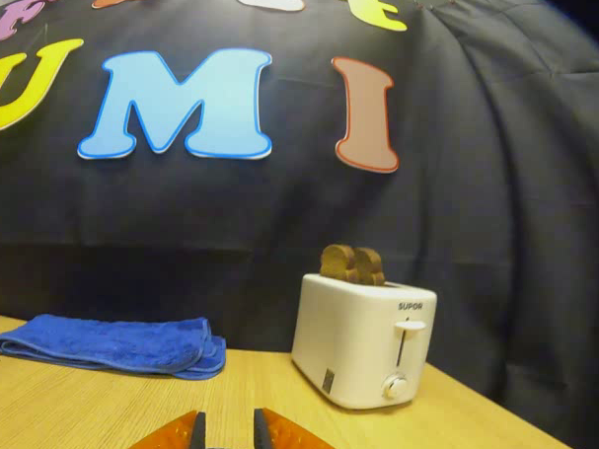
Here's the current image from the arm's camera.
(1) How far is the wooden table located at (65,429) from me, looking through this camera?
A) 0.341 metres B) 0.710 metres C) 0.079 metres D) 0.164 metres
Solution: D)
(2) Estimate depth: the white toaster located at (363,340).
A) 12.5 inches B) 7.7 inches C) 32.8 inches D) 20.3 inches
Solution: A)
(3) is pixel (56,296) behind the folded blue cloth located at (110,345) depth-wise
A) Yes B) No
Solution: A)
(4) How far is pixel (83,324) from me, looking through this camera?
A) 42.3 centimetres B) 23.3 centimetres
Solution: A)
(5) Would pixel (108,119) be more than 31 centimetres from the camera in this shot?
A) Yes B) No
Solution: A)
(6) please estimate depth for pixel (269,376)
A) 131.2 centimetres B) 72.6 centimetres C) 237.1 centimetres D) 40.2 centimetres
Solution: D)
